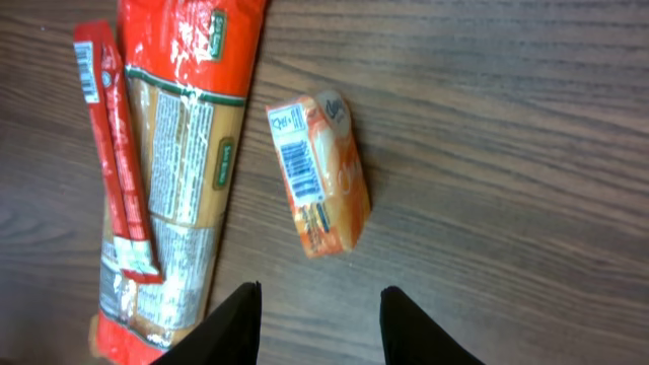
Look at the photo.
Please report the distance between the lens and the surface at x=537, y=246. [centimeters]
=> 17.6
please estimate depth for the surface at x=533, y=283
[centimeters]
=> 18.1
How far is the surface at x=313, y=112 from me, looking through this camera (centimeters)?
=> 13.9
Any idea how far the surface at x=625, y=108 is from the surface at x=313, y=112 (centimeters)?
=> 14.5
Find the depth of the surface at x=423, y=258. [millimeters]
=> 195
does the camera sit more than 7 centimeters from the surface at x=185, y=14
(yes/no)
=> Yes
